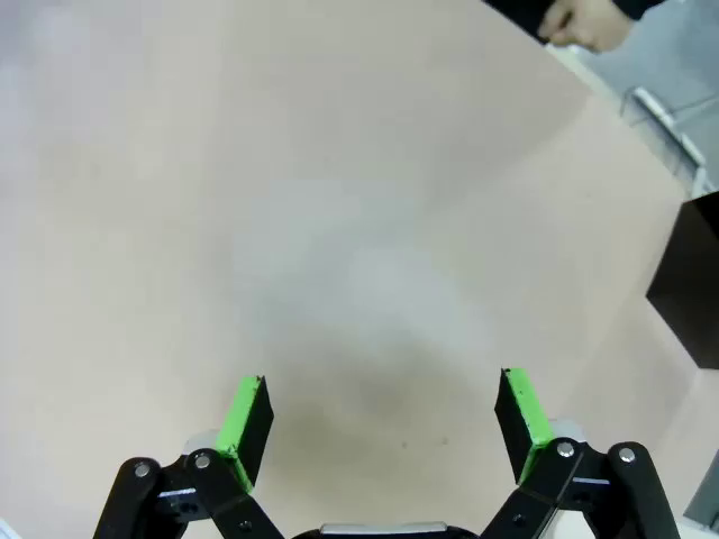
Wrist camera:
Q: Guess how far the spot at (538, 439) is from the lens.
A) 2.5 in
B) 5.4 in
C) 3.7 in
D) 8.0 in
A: C) 3.7 in
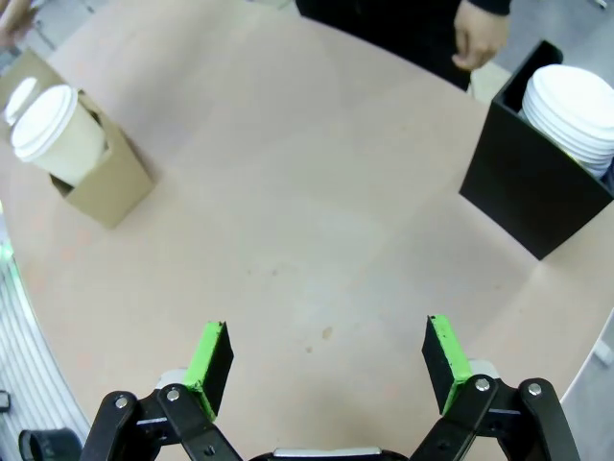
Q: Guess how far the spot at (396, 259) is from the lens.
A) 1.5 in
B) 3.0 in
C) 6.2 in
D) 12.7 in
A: D) 12.7 in
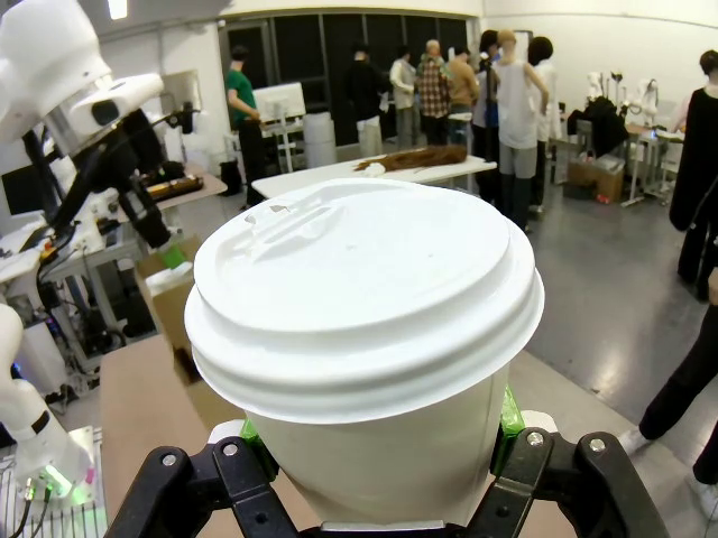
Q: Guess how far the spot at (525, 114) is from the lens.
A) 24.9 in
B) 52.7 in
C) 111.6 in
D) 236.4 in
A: C) 111.6 in
